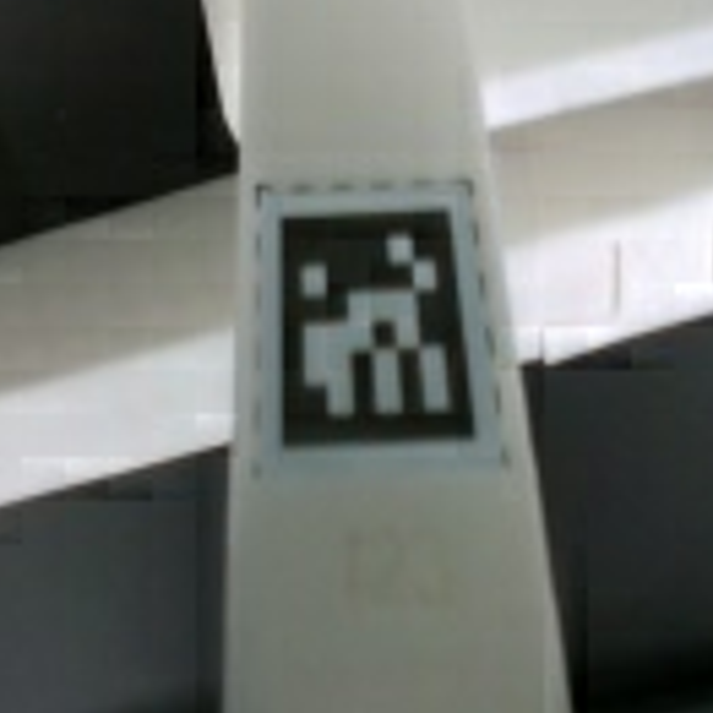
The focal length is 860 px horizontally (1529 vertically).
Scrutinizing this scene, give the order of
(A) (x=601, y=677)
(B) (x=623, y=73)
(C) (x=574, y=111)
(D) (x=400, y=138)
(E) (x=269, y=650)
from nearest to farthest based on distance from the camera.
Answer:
(E) (x=269, y=650) < (D) (x=400, y=138) < (B) (x=623, y=73) < (C) (x=574, y=111) < (A) (x=601, y=677)

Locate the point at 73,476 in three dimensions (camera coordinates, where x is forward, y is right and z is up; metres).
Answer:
(0.206, -0.068, -0.016)

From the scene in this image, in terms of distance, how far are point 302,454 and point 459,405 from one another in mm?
15

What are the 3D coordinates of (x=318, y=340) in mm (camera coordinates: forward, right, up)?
(82, -4, 1)

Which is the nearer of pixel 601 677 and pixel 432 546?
pixel 432 546

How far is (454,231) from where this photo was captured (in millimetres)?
88

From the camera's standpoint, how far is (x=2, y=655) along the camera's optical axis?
0.290 m

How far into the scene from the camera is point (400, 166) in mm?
92

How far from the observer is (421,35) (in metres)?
0.100

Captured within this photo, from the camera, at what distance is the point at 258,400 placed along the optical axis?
0.261 ft

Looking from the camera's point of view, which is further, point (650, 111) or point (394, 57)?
point (650, 111)

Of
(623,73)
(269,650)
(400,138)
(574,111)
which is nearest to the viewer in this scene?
(269,650)

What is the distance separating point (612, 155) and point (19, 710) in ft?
0.766

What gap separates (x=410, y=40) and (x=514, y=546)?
1.58 inches

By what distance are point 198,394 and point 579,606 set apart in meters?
0.148

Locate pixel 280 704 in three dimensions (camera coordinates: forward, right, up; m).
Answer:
(0.068, -0.006, -0.016)

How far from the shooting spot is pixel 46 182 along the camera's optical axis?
0.679 ft

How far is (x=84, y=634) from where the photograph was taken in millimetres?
286

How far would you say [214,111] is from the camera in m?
0.200

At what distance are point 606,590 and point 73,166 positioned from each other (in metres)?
0.181

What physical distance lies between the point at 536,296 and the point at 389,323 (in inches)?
4.17

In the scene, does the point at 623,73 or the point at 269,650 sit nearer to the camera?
the point at 269,650

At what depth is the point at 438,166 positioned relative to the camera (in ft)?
0.301
